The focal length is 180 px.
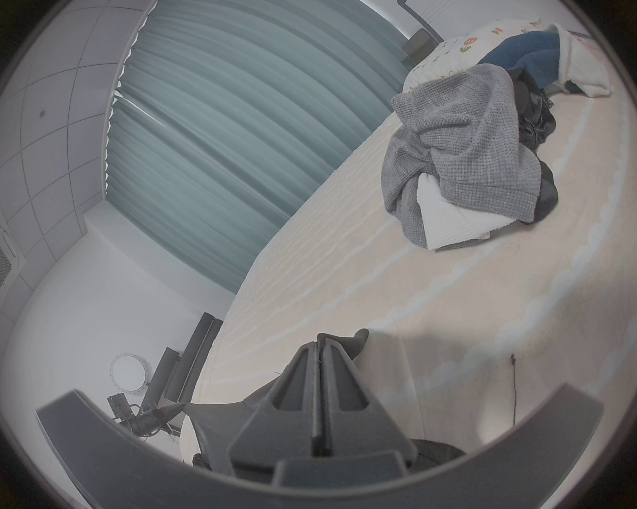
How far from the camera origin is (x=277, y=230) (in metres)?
1.667

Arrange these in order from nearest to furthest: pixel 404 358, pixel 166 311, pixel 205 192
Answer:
pixel 404 358, pixel 205 192, pixel 166 311

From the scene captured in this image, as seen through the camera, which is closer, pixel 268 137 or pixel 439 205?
pixel 439 205

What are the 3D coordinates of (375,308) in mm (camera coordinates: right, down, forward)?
(70, 66, 207)

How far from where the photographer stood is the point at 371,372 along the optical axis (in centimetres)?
15.8

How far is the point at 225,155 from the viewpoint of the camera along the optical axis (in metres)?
1.230

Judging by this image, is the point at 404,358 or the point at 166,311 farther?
the point at 166,311

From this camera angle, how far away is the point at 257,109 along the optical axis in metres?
1.005

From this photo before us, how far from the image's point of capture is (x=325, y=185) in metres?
0.929

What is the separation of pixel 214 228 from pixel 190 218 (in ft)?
1.066

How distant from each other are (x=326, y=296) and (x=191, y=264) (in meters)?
2.525

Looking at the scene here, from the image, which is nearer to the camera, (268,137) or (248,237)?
(268,137)

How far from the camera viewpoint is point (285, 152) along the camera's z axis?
3.977 feet

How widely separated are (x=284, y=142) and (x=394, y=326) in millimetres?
1390

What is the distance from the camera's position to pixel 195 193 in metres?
1.453

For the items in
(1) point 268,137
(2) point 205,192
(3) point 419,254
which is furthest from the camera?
(2) point 205,192

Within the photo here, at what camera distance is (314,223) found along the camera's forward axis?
657mm

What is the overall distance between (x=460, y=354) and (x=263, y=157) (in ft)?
4.971

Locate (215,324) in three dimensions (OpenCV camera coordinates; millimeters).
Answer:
(-1339, 925, 2017)

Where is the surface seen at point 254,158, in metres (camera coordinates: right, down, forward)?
(-0.506, -0.761, 1.248)

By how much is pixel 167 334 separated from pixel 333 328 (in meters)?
2.521

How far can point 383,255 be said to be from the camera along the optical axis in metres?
0.251

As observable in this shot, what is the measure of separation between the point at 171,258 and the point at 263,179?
6.067ft
